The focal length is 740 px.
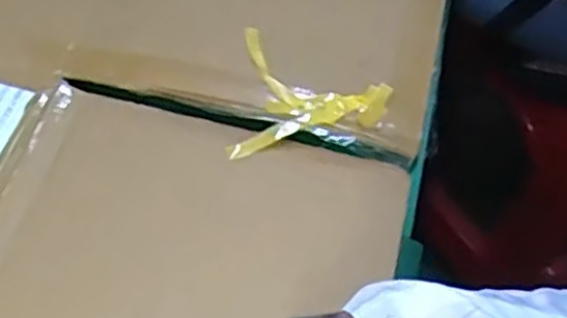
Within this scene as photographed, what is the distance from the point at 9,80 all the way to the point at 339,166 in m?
0.190

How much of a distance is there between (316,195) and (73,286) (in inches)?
5.17

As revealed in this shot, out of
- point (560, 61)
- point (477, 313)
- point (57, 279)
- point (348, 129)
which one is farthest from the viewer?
point (560, 61)

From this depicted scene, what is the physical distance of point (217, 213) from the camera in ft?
1.266

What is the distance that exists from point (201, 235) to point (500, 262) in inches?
29.20

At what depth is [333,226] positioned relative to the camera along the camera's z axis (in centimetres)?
38.2

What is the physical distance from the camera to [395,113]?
41.1 centimetres

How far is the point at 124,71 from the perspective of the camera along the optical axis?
41.4cm

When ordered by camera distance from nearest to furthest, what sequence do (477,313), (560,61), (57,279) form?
1. (477,313)
2. (57,279)
3. (560,61)

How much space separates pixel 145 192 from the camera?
385 millimetres

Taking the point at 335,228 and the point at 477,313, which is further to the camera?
the point at 335,228

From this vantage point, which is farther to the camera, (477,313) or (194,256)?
(194,256)

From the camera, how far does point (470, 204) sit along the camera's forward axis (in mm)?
1047

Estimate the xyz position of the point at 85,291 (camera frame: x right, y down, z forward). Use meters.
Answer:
(-0.098, 0.066, 0.364)

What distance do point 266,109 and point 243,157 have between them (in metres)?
0.033

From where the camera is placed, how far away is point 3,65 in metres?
0.421

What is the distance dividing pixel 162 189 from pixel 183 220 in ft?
0.066

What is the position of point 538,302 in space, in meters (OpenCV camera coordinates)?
(0.102, 0.058, 0.290)

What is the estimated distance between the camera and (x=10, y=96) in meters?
0.407

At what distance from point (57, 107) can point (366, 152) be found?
0.555 feet

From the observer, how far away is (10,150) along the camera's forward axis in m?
0.388

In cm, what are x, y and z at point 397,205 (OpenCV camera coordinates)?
(6.0, 2.5, 38.5)

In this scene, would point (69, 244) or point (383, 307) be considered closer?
point (383, 307)
